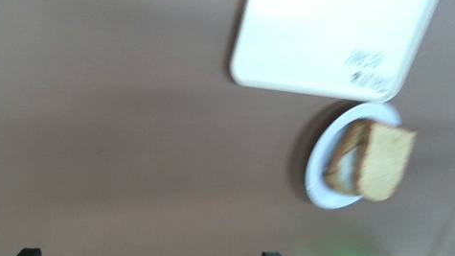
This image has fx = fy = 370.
Operator: Pushing it away from the image centre, which direction does the pale round plate at (322, 195) go: left or right? Format: JSON
Robot: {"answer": "right"}
Operator: If only the right half of the picture were kept, would the part of the pale round plate at (322, 195) be cropped out? Format: JSON
Robot: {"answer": "no"}
